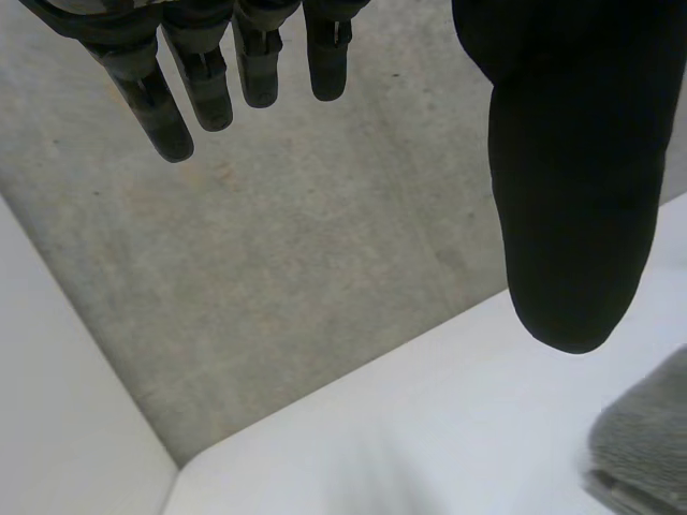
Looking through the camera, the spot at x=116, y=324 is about 0.70 m away.
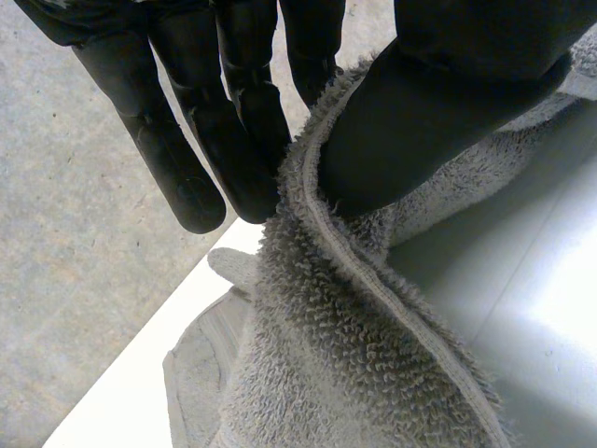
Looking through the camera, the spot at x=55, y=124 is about 0.55 m away.
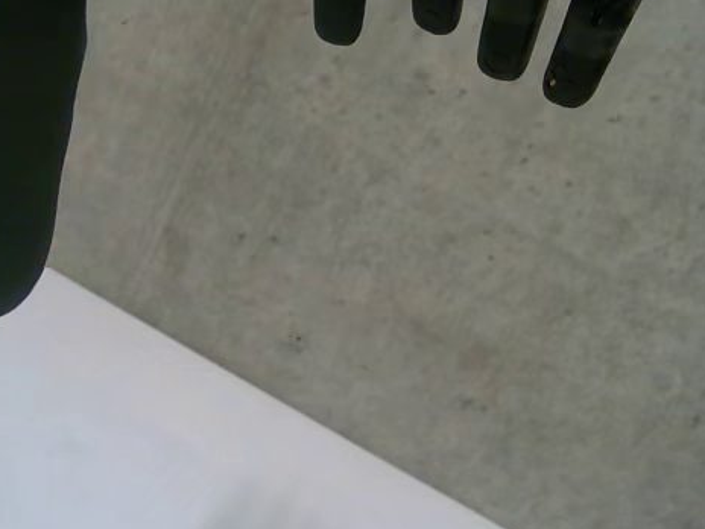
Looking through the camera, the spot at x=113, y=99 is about 0.69 m away.
